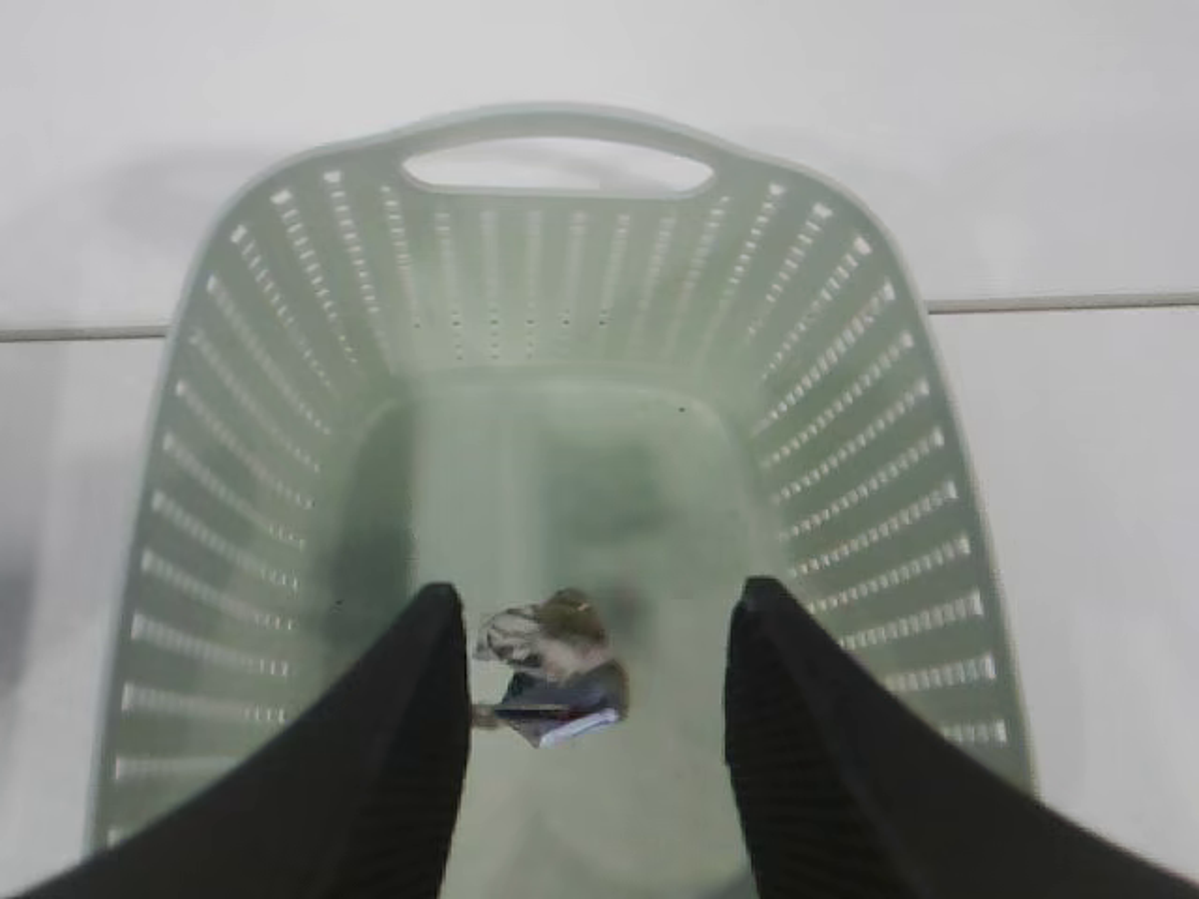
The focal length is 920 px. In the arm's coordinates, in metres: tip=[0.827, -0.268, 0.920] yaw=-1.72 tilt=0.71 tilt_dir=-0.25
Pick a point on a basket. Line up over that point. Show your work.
Basket: pixel (564, 281)
Going straight down, the gripper lands at: (543, 641)
Gap right in the image ≈ 0.003 m
Gap up in the image ≈ 0.089 m
Image right, in the arm's axes = (cos(yaw), sin(yaw)) = (cos(-1.72), sin(-1.72)) = (-0.149, -0.989)
Image up, in the arm's axes = (-sin(yaw), cos(yaw)) = (0.989, -0.149)
Move = gap right × image right + gap up × image up = 0.003 × (-0.149, -0.989) + 0.089 × (0.989, -0.149) = (0.088, -0.016) m
Goal = tip + move = (0.827, -0.268) + (0.088, -0.016) = (0.915, -0.284) m
Length of the move = √(0.088² + (-0.016)²) = 0.089 m
Lined up before the move (within 0.02 m)? 0.089 ≥ 0.02, so no
